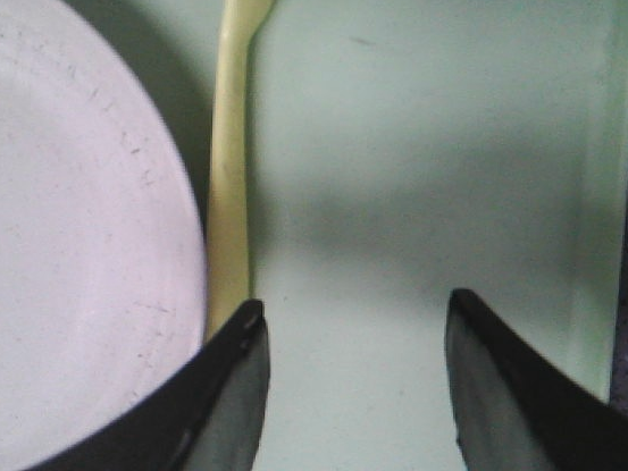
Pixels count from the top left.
Relative to the gripper, how far over to the left or right is the plate at (99, 258)? No need to be exact. Left by 84 mm.
How far should I advance the hand so its fingertips are level with the plate at (99, 258)? No need to be exact. ~60 mm.
